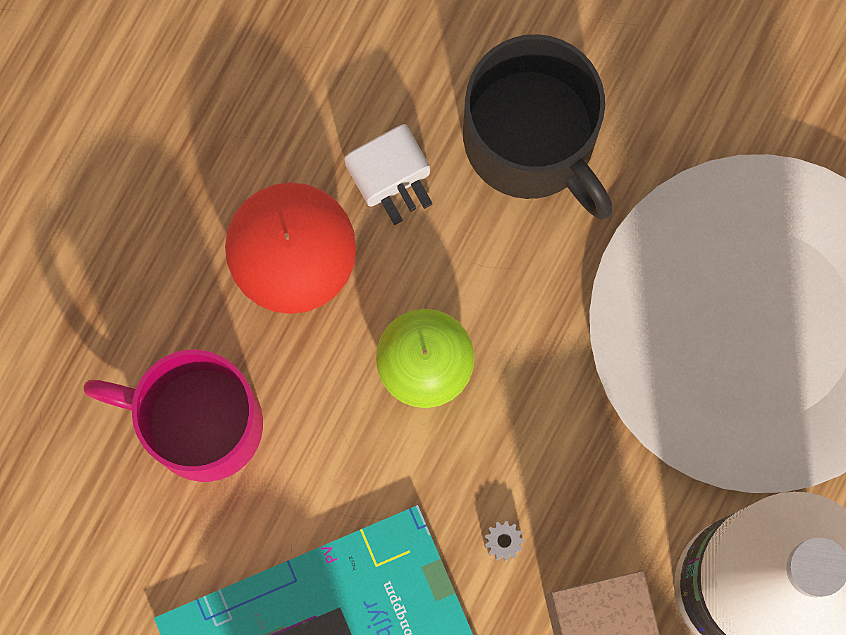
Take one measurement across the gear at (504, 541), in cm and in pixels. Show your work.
True size ~ 2.2 cm
Opposite edges: (504, 524), (504, 559)
Apparent size = 559 - 524 = 35 px
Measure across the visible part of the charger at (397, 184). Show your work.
True size ~ 5.2 cm
Opposite edges: (373, 140), (412, 210)
Apparent size = sqrt((412 - 373)**2 + (210 - 140)**2) = 80 px
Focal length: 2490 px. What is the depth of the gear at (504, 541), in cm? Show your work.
Distance from the camera = focal length * true size / apparent size = 2490 * 2.2 / 35 = 156.5 cm
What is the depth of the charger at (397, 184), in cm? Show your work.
Distance from the camera = focal length * true size / apparent size = 2490 * 5.2 / 80 = 161.8 cm
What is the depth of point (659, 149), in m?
1.617
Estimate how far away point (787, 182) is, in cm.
160.0
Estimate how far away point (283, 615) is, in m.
1.562
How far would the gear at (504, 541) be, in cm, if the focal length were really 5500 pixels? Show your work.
Distance from the camera = focal length * true size / apparent size = 5500 * 2.2 / 35 = 345.7 cm
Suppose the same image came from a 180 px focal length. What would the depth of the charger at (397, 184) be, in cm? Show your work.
Distance from the camera = focal length * true size / apparent size = 180 * 5.2 / 80 = 11.7 cm
